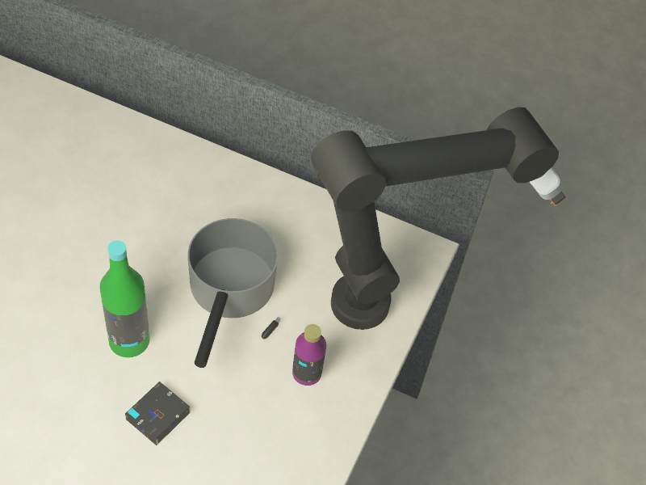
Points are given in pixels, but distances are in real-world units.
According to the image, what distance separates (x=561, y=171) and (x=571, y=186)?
63mm

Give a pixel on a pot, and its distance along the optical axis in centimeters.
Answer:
(230, 268), 210.1 centimeters

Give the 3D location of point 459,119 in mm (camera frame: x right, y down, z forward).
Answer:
(452, -407, 3526)

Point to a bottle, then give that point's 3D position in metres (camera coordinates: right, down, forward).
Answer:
(309, 356), at (-0.024, 0.200, 1.884)

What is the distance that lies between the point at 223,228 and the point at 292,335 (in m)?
0.25

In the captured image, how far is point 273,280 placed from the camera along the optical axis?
2031mm

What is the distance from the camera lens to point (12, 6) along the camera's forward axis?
2381 mm

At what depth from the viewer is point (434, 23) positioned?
3.78m

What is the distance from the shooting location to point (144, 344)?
1968 mm

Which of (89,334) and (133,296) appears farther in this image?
(89,334)

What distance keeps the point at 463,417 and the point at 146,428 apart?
1.25 meters

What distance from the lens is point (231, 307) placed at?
200.8 cm

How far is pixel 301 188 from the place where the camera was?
223.5 cm

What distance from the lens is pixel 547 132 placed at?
3.52 m

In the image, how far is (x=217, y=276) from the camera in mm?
2088

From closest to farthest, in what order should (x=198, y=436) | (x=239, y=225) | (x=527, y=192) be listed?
1. (x=198, y=436)
2. (x=239, y=225)
3. (x=527, y=192)

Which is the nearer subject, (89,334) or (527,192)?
(89,334)

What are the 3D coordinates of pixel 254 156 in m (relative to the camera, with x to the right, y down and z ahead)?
(-0.154, -0.194, 2.410)

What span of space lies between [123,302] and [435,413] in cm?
130.6
